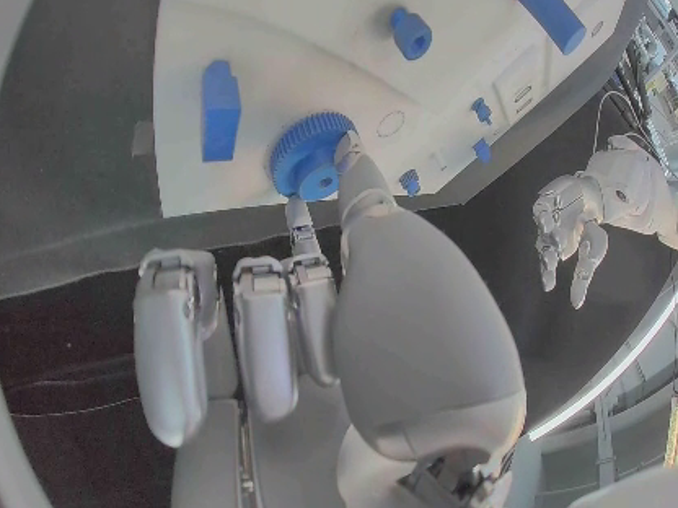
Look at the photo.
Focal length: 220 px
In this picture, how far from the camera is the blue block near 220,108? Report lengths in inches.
2.2 inches.

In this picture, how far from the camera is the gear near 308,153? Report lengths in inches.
4.6 inches.

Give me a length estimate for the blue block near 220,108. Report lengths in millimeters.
31 millimeters.

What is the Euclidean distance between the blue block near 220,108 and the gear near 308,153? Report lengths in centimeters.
6.2 centimeters.

